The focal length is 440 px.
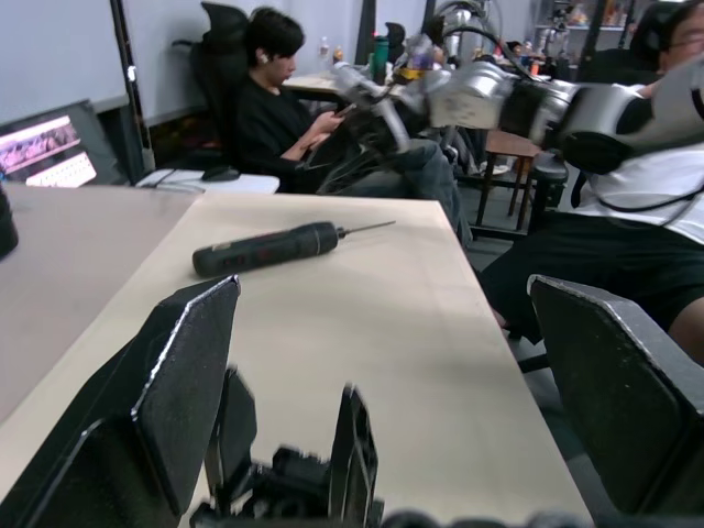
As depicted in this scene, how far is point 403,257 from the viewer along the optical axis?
0.523m

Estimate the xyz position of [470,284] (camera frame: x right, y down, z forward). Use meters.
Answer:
(0.130, 0.029, 0.477)

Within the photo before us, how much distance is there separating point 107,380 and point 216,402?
3.0 cm

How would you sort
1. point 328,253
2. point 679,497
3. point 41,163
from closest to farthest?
point 679,497 < point 328,253 < point 41,163

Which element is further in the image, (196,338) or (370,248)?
(370,248)

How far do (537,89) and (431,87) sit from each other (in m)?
0.110

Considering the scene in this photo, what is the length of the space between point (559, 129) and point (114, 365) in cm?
43.9

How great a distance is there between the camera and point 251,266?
490 millimetres

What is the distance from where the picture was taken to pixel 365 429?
0.130 meters

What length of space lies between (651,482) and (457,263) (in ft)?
1.499

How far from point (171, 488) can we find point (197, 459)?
0.034 ft

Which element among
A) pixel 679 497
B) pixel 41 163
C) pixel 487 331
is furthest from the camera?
pixel 41 163

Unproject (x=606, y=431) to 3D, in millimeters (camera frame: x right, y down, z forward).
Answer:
(44, 30, 73)

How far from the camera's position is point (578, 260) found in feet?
3.002

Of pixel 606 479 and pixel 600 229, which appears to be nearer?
pixel 606 479

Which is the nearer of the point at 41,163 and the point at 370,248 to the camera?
the point at 370,248

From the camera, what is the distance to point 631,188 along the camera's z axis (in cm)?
93.6

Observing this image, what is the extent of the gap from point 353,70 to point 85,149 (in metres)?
0.829

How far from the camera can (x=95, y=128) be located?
1080 mm

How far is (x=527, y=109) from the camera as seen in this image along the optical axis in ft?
1.390

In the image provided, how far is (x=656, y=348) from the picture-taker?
67mm

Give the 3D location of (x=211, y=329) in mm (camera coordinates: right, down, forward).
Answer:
(-27, 14, 85)

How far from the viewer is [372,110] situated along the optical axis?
49.3 centimetres
